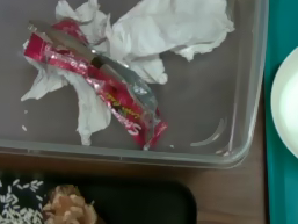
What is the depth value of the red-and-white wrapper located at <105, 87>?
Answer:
about 34.8 centimetres
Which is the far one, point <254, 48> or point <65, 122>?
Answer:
point <65, 122>
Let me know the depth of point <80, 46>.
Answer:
about 32.4 centimetres
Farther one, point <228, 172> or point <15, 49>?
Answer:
point <15, 49>
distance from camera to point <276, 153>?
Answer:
about 33.1 centimetres
